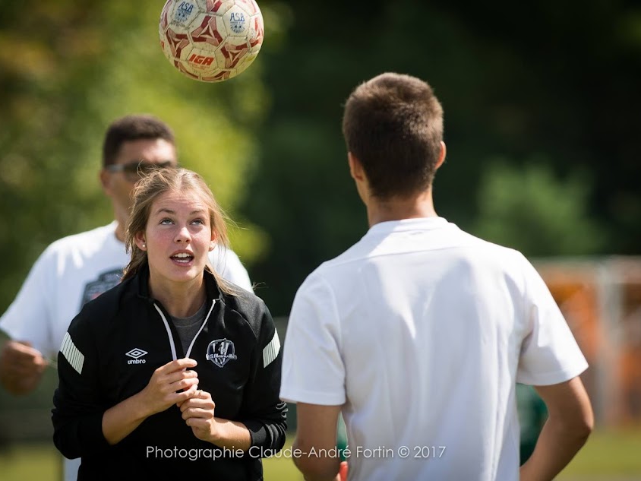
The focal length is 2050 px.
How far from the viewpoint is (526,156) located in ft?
242

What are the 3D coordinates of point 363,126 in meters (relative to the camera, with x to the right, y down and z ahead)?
(0.15, -0.39, 7.00)

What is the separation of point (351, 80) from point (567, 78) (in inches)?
404

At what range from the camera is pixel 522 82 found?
78.1m

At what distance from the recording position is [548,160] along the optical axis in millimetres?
71599

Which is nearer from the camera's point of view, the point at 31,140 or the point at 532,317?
the point at 532,317

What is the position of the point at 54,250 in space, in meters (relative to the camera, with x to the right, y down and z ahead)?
(-1.35, 0.05, 10.40)

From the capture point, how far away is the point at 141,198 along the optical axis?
8.10m

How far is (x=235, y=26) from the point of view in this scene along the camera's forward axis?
908 cm

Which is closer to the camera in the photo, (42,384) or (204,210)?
(204,210)

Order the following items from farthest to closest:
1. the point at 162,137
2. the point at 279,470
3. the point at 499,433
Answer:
1. the point at 279,470
2. the point at 162,137
3. the point at 499,433

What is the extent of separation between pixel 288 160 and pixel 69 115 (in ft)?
93.6

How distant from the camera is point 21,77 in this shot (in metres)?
38.8

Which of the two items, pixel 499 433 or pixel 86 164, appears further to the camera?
pixel 86 164

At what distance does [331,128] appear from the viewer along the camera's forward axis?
7220 cm

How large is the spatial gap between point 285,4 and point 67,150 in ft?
127

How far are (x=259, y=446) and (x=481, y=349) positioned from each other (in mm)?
1354

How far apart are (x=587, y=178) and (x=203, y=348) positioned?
6386 centimetres

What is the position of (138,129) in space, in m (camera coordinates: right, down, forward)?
(-0.94, -0.57, 10.56)

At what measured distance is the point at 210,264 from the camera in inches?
323

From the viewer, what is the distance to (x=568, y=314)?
141 feet

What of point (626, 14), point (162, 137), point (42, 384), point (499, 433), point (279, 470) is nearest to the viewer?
point (499, 433)

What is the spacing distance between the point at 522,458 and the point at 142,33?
3063cm
